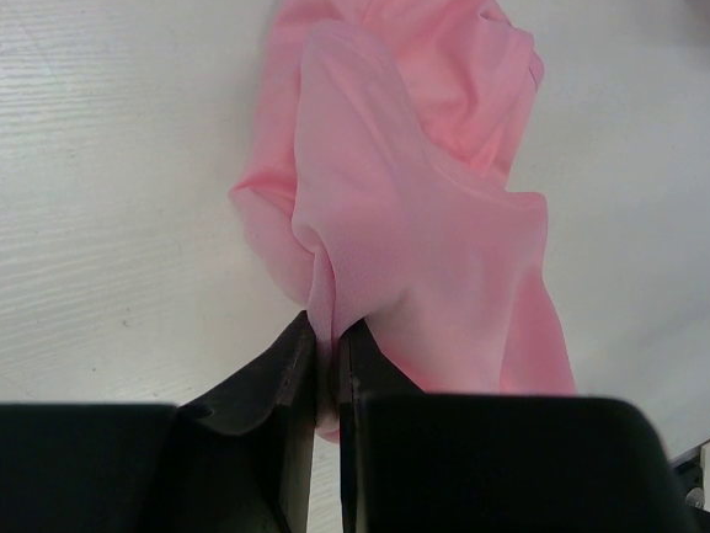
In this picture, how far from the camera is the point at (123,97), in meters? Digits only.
0.232
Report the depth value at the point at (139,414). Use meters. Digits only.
0.039
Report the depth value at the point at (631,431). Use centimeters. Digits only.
3.3
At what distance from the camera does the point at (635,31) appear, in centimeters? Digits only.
36.1
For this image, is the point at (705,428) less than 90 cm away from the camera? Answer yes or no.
yes
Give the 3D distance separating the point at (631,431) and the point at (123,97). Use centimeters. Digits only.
25.6
